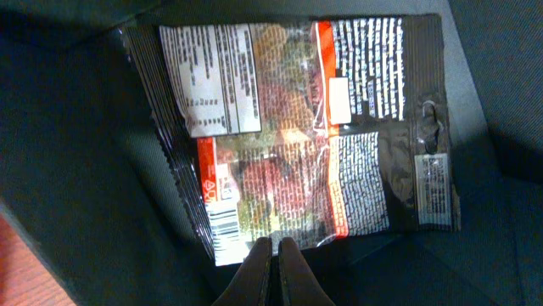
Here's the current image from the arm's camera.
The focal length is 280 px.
Between the spot at (56, 223) and the spot at (104, 75), how far is it, in mm? Return JSON. -> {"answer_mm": 79}
Is it the spot at (104, 75) or the spot at (463, 76) that's farther from the camera? Return JSON. -> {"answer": "spot at (463, 76)"}
From where this photo was taken, how far away is the spot at (226, 182), in mm? Return JSON. -> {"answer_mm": 128}
